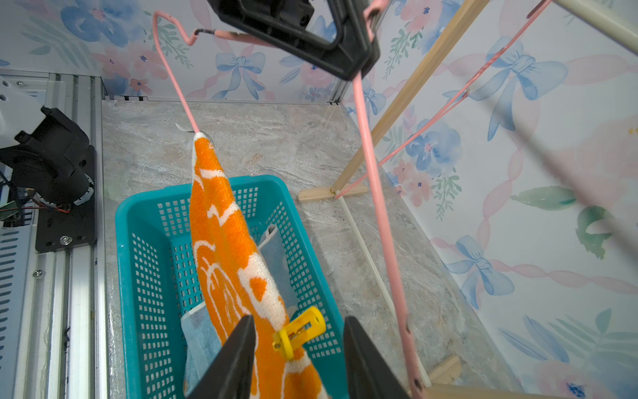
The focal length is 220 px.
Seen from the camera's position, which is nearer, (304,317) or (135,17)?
(304,317)

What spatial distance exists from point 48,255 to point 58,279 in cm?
4.8

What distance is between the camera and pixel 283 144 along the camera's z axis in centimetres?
73.2

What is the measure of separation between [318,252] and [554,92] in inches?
21.19

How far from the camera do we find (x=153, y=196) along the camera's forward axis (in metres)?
0.353

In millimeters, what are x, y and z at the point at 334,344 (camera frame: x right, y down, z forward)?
(48, 223, 369)

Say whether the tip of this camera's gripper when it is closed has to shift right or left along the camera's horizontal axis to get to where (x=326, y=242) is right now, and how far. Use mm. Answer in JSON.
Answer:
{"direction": "right", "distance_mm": 51}

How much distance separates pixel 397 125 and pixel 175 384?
0.745 meters

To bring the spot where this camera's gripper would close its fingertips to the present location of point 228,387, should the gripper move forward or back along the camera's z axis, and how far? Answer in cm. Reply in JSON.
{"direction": "back", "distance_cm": 3.7}

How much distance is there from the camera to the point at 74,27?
448mm

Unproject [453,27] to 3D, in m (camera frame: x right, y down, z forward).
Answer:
(0.212, -0.228, 0.318)

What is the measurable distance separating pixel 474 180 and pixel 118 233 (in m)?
0.724

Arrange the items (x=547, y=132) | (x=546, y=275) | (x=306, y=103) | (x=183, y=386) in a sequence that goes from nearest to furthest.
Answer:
(x=183, y=386) → (x=547, y=132) → (x=546, y=275) → (x=306, y=103)

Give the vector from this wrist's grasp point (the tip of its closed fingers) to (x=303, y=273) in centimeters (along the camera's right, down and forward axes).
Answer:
(-0.4, 7.5, 31.5)

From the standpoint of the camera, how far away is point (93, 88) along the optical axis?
20.89 inches

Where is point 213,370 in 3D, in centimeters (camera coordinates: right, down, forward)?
(-2.5, 4.4, 6.2)

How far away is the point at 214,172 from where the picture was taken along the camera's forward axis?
0.146 meters

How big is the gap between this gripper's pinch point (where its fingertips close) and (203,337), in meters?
0.331

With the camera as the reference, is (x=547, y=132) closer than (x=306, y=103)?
Yes

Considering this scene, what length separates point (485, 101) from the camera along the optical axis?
49.7 centimetres

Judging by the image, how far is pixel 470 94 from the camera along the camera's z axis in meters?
0.519

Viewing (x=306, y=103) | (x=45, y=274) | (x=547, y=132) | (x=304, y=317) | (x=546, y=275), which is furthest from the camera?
(x=306, y=103)

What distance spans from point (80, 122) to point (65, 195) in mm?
292

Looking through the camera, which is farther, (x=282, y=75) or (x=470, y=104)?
(x=282, y=75)

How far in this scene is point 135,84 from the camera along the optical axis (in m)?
0.567

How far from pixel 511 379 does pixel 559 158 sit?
0.430m

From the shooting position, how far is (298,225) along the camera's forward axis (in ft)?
1.350
